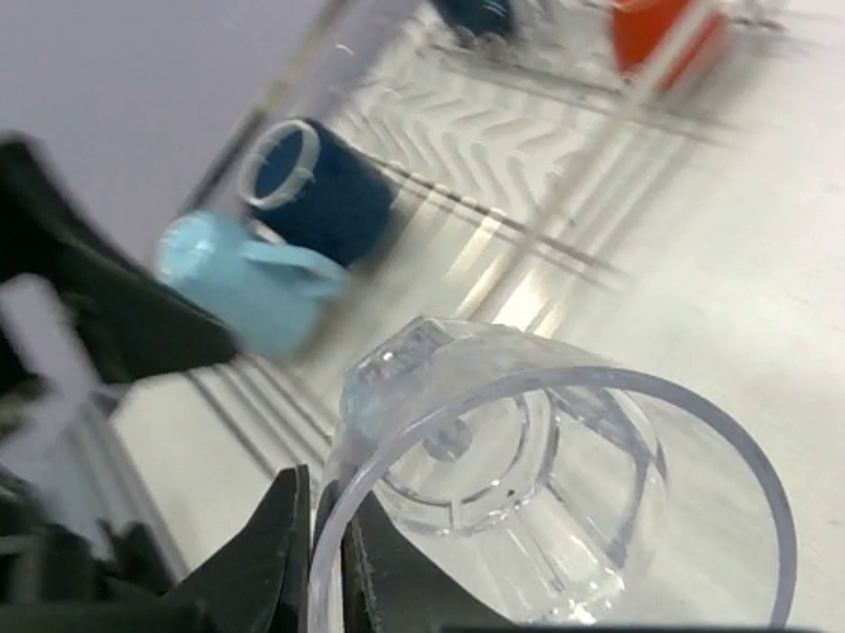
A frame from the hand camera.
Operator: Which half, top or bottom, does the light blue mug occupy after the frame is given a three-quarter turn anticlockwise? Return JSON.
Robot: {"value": "top"}
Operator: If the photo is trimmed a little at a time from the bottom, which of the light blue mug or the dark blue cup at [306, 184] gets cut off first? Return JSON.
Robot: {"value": "the light blue mug"}
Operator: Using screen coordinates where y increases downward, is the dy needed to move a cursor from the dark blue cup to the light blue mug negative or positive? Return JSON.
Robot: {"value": "positive"}
